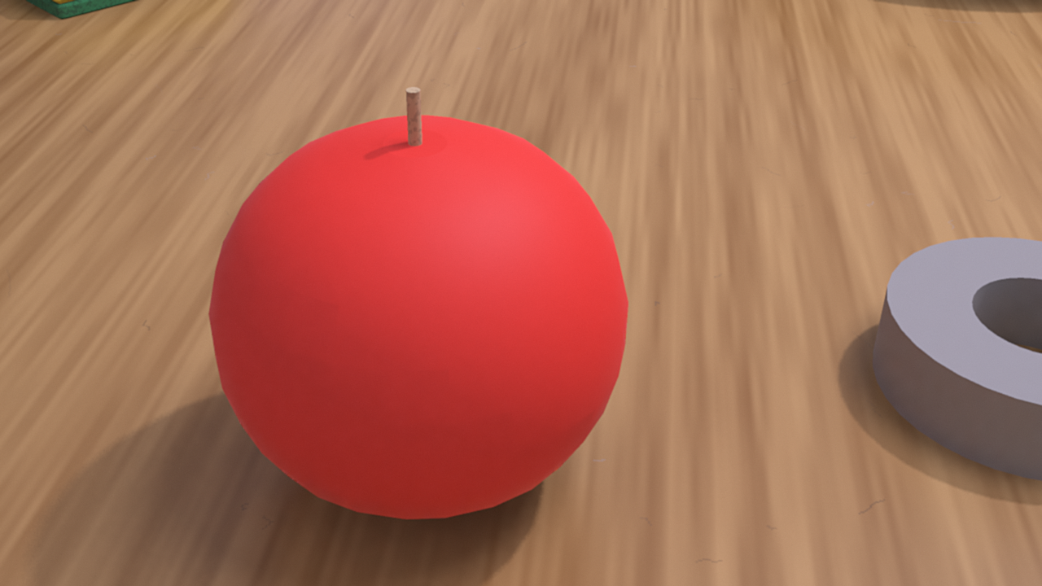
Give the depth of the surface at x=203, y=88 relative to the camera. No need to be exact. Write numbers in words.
forty-one centimetres
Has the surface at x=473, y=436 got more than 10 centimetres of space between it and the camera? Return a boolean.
true
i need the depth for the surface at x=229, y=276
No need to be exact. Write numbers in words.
twenty-one centimetres
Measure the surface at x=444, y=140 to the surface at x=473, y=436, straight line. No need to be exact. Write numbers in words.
five centimetres
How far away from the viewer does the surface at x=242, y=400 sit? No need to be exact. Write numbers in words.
twenty-one centimetres
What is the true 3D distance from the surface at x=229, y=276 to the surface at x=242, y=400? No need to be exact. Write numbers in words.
two centimetres
